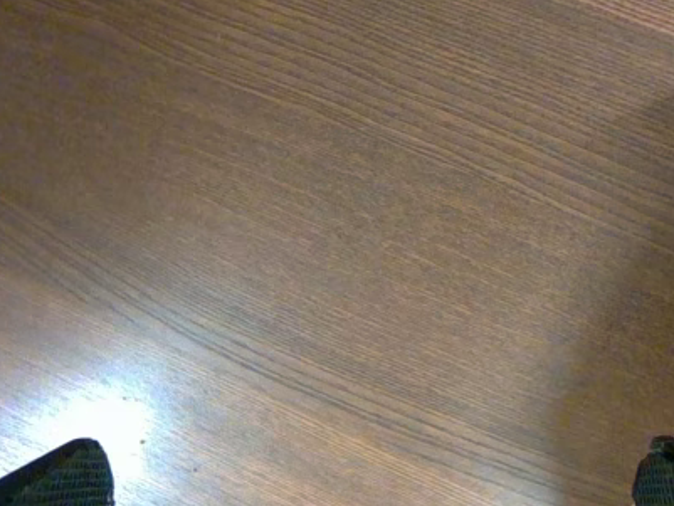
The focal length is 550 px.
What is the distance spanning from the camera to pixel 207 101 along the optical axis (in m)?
0.347

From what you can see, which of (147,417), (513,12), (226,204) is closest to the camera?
(513,12)

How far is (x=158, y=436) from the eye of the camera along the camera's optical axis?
0.376 m

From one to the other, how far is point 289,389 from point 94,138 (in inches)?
8.08

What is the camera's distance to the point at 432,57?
30.9 cm

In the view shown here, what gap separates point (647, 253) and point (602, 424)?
0.335ft

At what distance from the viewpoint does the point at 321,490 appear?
1.146 ft

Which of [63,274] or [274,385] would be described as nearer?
[274,385]

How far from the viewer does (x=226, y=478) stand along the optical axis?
0.366 meters

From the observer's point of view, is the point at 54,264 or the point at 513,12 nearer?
the point at 513,12

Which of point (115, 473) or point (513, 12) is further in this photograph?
point (115, 473)

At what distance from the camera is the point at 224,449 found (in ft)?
1.197

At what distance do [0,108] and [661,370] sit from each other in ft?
1.469

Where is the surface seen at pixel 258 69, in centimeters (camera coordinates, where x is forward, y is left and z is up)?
(33.7, 4.7, 11.0)

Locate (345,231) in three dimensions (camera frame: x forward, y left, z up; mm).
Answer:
(331, -6, 13)

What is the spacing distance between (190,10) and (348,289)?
0.195 m

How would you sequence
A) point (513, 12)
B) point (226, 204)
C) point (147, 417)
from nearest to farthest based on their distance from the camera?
point (513, 12) → point (226, 204) → point (147, 417)

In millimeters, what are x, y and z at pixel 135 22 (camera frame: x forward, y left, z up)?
(355, 125, 143)

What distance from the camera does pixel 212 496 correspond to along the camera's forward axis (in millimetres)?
370

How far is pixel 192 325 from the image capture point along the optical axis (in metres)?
0.363

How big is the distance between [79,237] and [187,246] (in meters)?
0.078

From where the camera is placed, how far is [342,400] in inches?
13.41

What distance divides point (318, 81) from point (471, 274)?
145 mm
